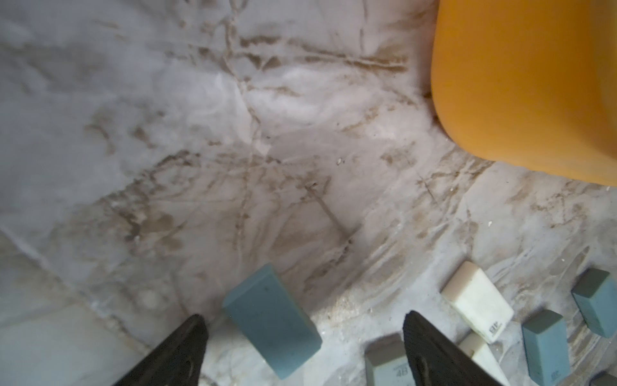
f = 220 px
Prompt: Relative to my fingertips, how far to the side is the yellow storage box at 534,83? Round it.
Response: Right: 7 centimeters.

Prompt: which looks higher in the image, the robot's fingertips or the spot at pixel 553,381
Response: The robot's fingertips.

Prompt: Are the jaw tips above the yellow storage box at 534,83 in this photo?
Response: No.

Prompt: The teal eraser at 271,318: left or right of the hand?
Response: Left.

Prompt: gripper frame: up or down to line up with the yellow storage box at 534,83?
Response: Up.

